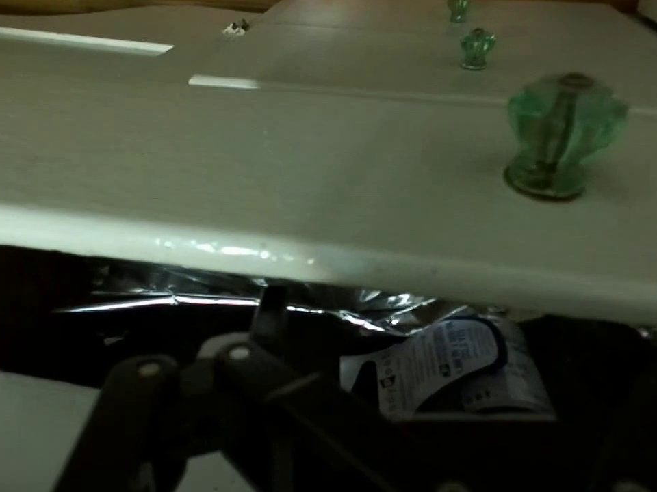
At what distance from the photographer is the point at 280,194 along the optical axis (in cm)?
14.6

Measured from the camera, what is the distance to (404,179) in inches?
6.08

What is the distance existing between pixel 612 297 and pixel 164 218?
0.371 feet

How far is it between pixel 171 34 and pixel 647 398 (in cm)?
59.4

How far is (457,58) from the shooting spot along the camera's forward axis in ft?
1.57

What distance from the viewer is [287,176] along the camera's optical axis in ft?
0.51

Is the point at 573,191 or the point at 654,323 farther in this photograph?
the point at 573,191

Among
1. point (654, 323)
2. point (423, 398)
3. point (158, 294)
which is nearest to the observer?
point (654, 323)

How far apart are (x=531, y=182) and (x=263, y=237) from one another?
3.14 inches

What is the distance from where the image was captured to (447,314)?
0.25 metres

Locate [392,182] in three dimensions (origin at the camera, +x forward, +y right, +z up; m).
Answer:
(0.153, 0.019, 0.019)

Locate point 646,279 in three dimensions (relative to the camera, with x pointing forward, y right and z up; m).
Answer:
(0.118, 0.074, -0.008)

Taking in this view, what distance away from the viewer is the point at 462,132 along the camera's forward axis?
18.4 cm

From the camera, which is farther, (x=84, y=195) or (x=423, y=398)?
(x=423, y=398)

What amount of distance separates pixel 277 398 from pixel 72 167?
0.11 meters

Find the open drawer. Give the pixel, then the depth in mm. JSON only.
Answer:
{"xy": [260, 170], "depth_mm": 157}

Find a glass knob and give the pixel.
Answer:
(551, 137)

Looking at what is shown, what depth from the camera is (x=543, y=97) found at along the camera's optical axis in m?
0.14

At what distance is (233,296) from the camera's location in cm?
24.5
